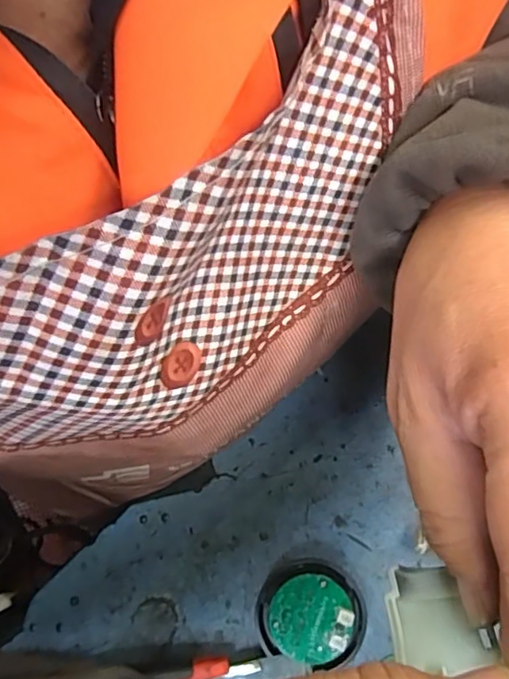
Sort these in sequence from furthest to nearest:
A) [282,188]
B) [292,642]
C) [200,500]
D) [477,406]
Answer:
[200,500] → [292,642] → [282,188] → [477,406]

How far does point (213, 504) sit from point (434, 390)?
0.205 meters

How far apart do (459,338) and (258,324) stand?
0.290 feet

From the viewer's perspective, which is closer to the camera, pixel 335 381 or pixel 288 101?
pixel 288 101

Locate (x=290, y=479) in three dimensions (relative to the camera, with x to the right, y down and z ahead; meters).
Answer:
(0.022, 0.081, 0.341)

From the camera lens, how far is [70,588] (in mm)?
332

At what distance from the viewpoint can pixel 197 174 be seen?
5.85 inches

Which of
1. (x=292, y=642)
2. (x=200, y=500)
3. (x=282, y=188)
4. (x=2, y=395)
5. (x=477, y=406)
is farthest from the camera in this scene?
(x=200, y=500)

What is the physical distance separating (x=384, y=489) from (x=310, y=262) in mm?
169

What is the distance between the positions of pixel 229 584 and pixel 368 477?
99 millimetres

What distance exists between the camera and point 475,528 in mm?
160

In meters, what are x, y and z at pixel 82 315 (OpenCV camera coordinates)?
(-0.045, -0.006, 0.159)

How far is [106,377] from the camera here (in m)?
0.177

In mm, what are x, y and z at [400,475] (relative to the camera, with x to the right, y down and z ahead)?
(85, 79, 337)

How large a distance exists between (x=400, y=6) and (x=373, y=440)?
229mm

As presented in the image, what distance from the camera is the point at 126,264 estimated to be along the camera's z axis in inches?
6.02

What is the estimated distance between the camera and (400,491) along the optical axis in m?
0.335

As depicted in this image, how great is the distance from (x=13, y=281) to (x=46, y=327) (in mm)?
16

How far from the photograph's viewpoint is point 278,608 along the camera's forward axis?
0.312 meters

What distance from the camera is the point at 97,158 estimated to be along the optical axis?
0.165m

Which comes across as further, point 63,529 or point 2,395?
point 63,529

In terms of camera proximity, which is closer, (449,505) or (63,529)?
(449,505)

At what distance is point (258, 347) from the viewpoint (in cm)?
22.9
